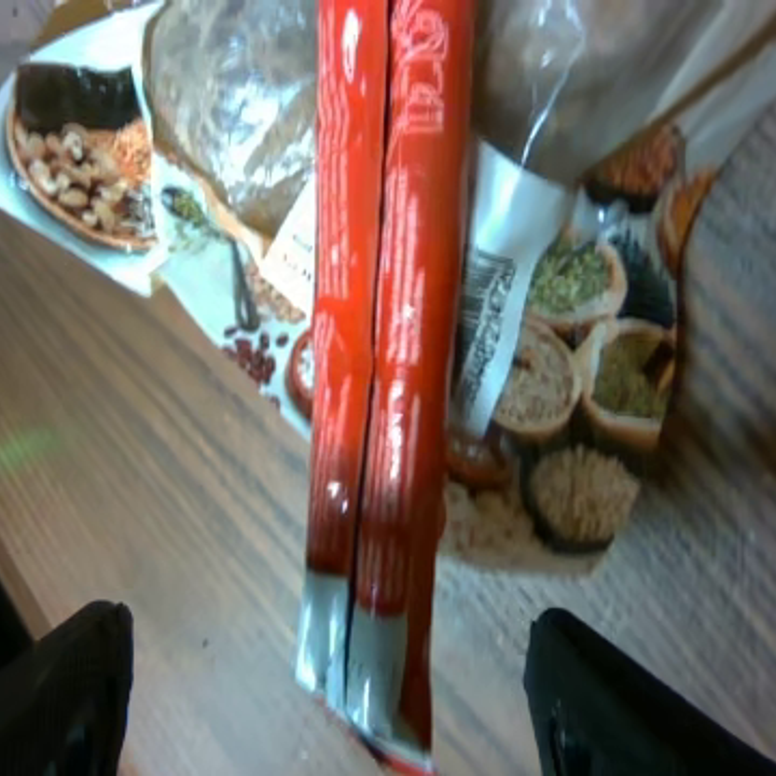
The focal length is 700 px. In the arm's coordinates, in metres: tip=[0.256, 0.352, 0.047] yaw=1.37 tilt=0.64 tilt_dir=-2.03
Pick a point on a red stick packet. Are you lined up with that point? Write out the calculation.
Red stick packet: at (373, 324)
Going straight down, the gripper lands at: (332, 642)
Error right in the picture ≈ 0.001 m
Error up in the picture ≈ 0.043 m
Picture right, in the arm's axes = (cos(yaw), sin(yaw)) = (cos(1.37), sin(1.37)) = (0.199, 0.980)
Picture up, in the arm's axes = (-sin(yaw), cos(yaw)) = (-0.980, 0.199)
Move = error right · picture right + error up · picture up = 0.001 · (0.199, 0.980) + 0.043 · (-0.980, 0.199) = (-0.042, 0.010) m
Target = tip + move = (0.256, 0.352) + (-0.042, 0.010) = (0.214, 0.362) m
Distance to move = √((-0.042)² + 0.010²) = 0.043 m
Lined up (within 0.02 m)? 0.043 ≥ 0.02, so no
